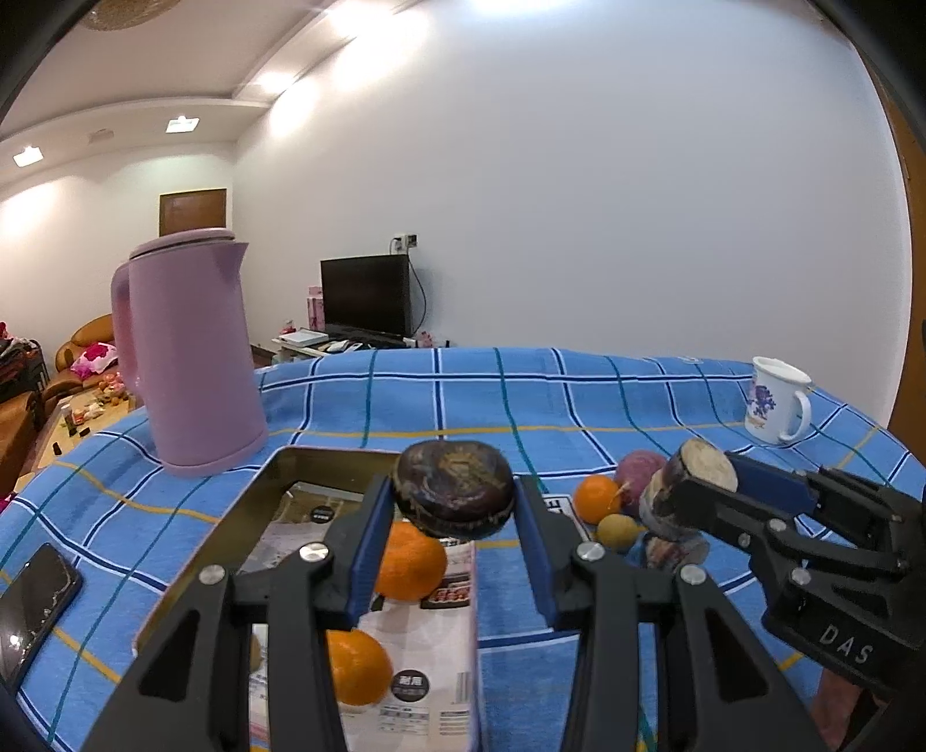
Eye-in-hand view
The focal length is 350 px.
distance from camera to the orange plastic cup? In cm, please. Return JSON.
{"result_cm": null}

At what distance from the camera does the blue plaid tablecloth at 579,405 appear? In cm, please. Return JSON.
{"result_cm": 40.6}

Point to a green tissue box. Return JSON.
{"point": null}

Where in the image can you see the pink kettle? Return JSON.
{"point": [188, 353]}

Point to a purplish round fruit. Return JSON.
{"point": [637, 469]}

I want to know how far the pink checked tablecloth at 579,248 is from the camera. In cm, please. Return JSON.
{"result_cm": null}

